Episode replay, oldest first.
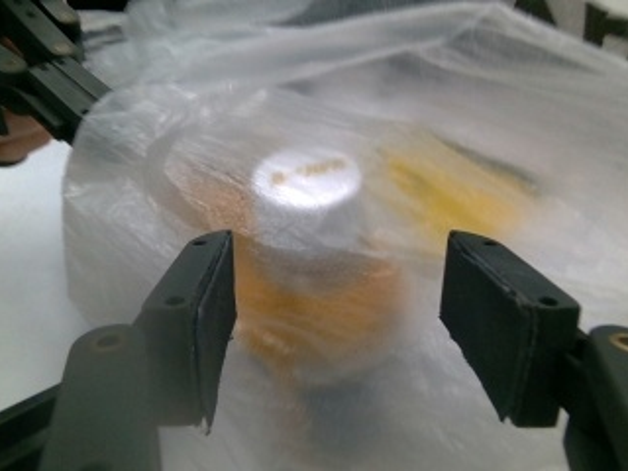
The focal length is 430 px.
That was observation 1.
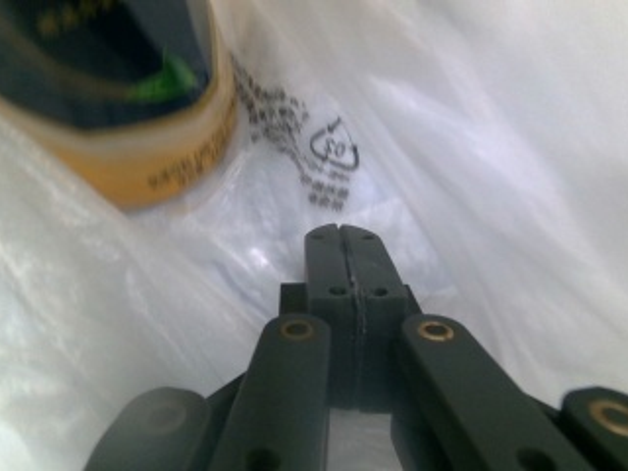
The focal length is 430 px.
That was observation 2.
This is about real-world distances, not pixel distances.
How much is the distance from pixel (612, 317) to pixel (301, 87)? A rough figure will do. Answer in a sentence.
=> In the real scene, pixel (612, 317) and pixel (301, 87) are separated by 12 cm, point to point.
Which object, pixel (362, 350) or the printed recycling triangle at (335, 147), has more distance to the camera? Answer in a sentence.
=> Measured from the camera, the farther of pixel (362, 350) and the printed recycling triangle at (335, 147) is the printed recycling triangle at (335, 147).
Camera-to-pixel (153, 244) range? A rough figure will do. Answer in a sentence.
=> The depth of pixel (153, 244) is 13 cm.
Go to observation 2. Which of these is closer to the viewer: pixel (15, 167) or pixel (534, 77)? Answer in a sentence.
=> Depth-wise, of pixel (15, 167) and pixel (534, 77), the nearer is pixel (15, 167).
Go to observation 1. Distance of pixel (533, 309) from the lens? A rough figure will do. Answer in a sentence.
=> The estimated depth of pixel (533, 309) from the camera is 7 cm.
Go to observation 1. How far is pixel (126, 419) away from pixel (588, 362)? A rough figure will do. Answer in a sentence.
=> The vector from pixel (126, 419) to pixel (588, 362) has a length of 6 cm.
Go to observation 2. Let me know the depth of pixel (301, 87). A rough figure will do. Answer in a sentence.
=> The depth at pixel (301, 87) is 14 cm.
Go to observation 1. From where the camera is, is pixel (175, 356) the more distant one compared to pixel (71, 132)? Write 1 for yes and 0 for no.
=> 0
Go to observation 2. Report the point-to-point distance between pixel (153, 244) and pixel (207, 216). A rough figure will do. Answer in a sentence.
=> In the real scene, pixel (153, 244) and pixel (207, 216) are separated by 2 cm, point to point.
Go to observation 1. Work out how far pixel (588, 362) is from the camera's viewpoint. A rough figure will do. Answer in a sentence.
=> The distance between the lens and pixel (588, 362) is 6 cm.
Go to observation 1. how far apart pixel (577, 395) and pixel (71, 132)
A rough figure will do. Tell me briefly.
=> Straight-line distance, pixel (577, 395) to pixel (71, 132): 18 cm.
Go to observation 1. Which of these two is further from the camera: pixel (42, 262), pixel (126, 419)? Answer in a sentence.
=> Of pixel (42, 262) and pixel (126, 419), the one sitting further away is pixel (42, 262).
